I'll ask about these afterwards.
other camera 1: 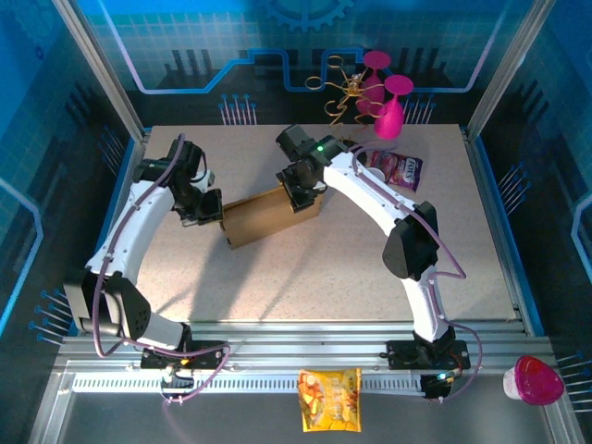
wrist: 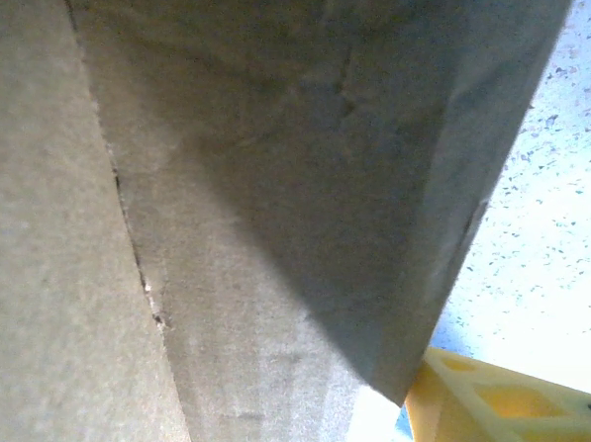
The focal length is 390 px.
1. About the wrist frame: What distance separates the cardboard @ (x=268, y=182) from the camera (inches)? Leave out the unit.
2.1
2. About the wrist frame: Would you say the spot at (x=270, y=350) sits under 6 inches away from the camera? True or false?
true
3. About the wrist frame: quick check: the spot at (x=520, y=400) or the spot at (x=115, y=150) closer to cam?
spot at (x=115, y=150)
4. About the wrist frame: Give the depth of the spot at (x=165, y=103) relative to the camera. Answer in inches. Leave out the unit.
1.8
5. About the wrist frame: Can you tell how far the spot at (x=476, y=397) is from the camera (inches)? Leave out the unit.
2.6
